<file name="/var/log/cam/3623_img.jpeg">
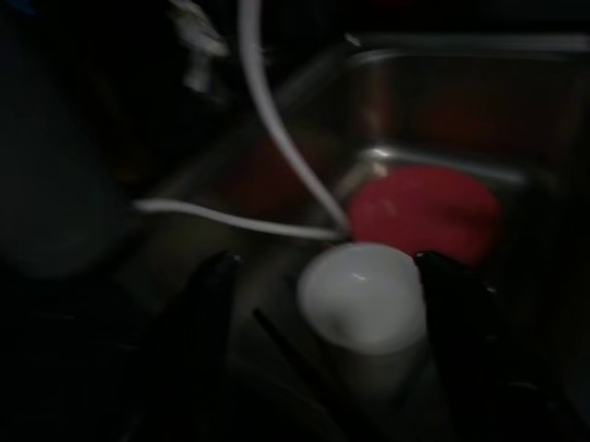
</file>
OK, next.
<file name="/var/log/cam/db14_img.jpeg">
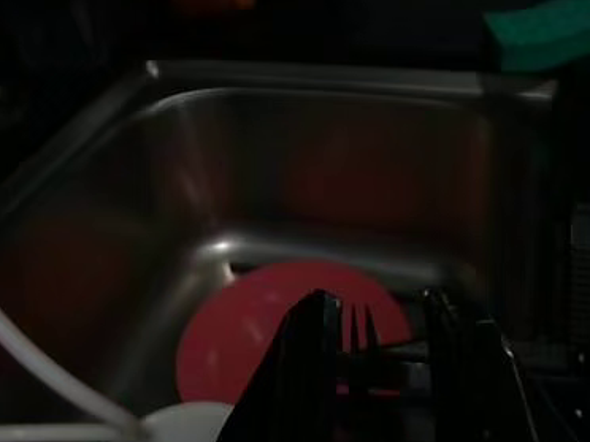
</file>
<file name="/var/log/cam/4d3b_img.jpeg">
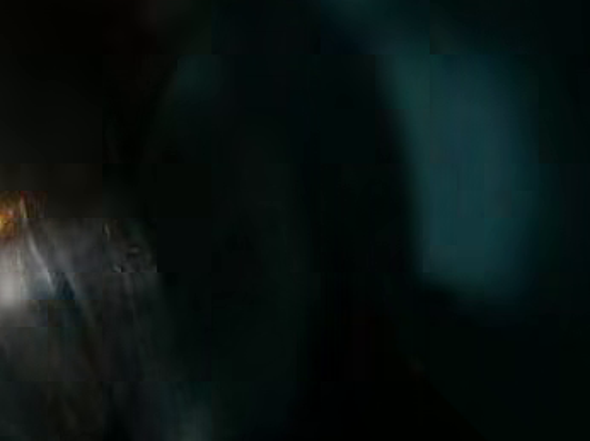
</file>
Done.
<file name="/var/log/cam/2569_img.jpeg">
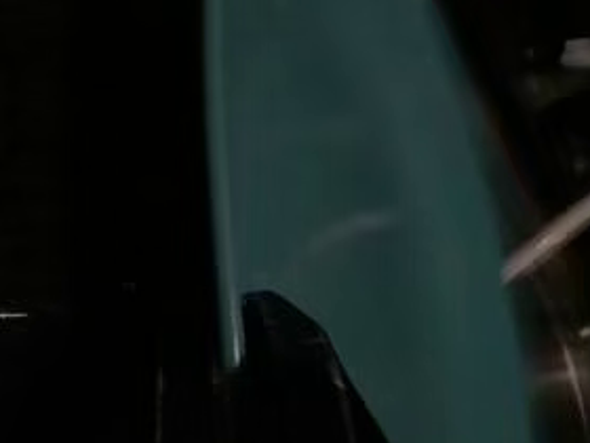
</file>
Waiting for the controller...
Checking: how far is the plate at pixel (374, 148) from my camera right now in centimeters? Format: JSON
{"result_cm": 22.7}

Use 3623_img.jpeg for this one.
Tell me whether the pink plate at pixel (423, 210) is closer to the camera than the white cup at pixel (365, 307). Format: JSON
{"result": false}

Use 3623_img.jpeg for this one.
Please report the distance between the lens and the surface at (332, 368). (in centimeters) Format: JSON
{"result_cm": 41.3}

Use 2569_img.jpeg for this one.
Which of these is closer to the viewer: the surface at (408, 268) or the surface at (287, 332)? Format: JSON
{"result": "surface at (287, 332)"}

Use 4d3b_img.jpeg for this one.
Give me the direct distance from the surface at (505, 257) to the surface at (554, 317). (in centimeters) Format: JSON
{"result_cm": 1.0}

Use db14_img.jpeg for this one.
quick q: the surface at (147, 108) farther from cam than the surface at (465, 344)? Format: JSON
{"result": true}

